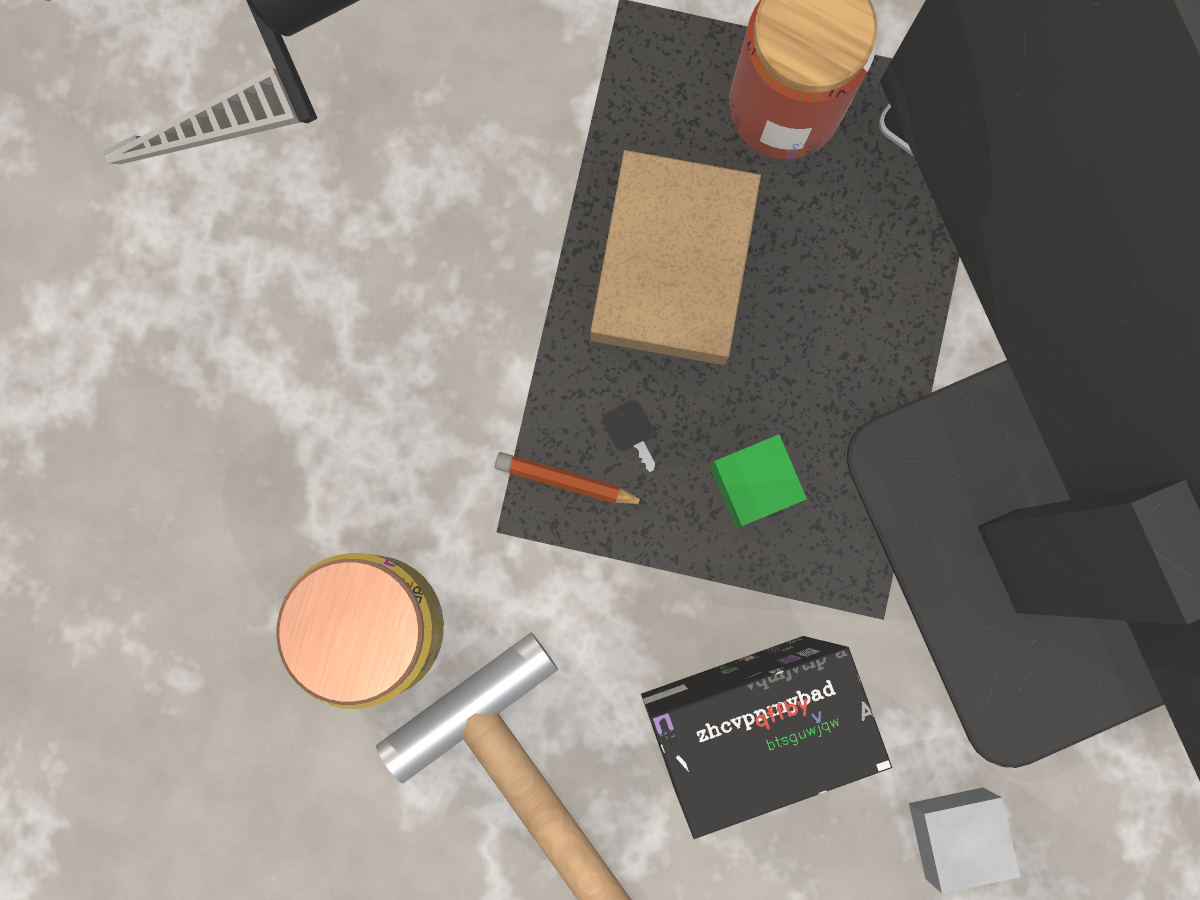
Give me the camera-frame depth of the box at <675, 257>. 36.4 inches
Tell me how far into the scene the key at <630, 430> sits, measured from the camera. 37.4 inches
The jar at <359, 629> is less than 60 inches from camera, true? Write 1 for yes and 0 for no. 1
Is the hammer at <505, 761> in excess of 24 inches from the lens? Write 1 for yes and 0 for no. 1
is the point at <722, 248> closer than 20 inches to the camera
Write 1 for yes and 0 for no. 0
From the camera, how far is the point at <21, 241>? 37.8 inches
